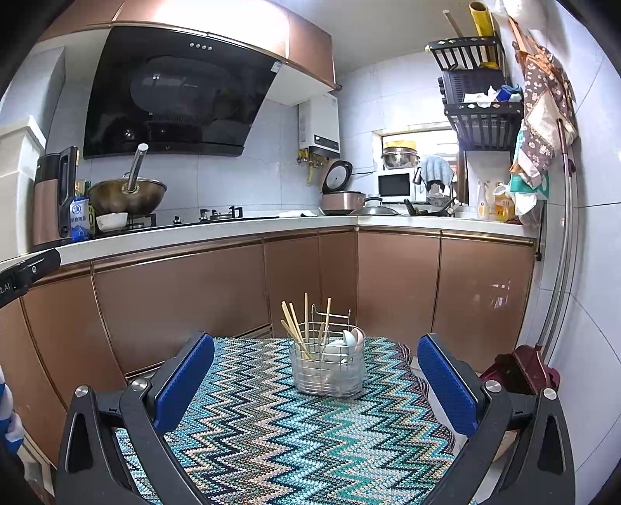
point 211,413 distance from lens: 36.6 cm
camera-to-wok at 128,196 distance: 56.2 cm
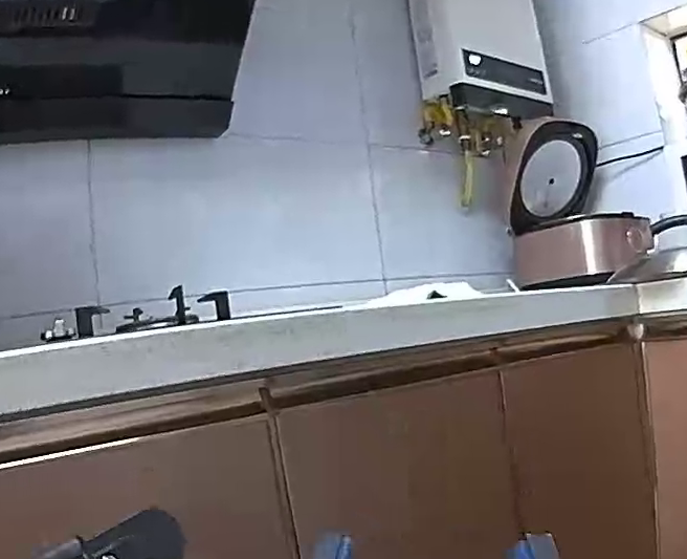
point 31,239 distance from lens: 98.4 cm
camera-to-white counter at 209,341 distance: 52.7 cm
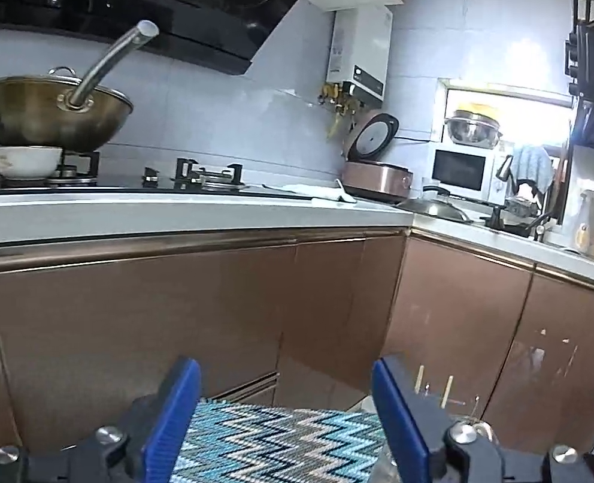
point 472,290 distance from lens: 108.0 cm
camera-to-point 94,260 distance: 42.4 cm
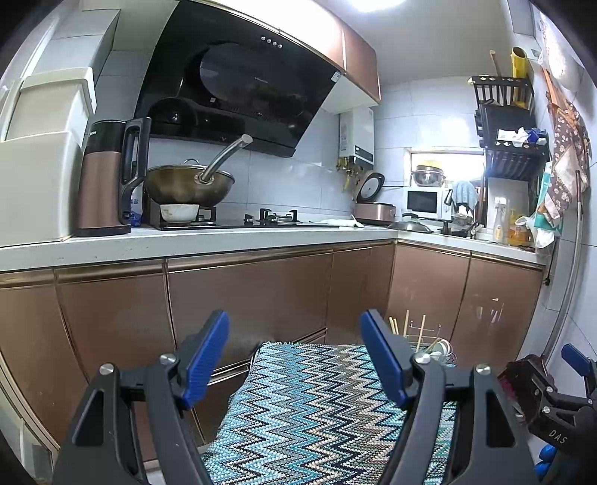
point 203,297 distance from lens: 50.2 cm
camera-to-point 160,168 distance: 54.4 cm
